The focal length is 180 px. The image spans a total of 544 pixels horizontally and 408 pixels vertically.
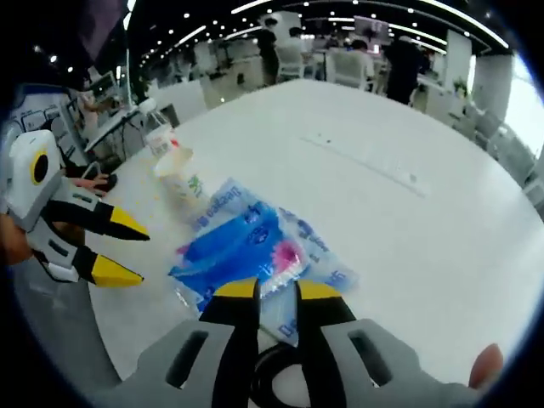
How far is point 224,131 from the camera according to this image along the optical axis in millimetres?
461

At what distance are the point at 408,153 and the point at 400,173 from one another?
0.099 m

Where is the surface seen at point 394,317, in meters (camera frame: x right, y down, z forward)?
(0.135, 0.132, 0.139)

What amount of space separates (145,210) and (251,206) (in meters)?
0.226

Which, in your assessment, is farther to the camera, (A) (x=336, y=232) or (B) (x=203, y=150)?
(B) (x=203, y=150)

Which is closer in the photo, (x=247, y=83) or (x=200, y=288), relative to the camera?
(x=200, y=288)

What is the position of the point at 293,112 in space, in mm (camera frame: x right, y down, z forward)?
(55, -268, 499)

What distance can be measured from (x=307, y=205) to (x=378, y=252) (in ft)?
0.401

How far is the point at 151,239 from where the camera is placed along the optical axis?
0.244 meters

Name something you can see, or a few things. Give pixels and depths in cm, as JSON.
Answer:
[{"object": "pack", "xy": [246, 255], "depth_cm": 17.3}]

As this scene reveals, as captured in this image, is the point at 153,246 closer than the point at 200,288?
No

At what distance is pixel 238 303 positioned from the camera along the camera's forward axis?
77mm

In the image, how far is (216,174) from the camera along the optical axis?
33.2cm

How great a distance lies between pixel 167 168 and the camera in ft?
0.813

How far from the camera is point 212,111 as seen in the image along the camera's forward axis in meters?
0.607

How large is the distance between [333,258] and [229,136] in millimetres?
386

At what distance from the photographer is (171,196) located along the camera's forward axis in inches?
12.07

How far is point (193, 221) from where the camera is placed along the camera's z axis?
24.5 centimetres
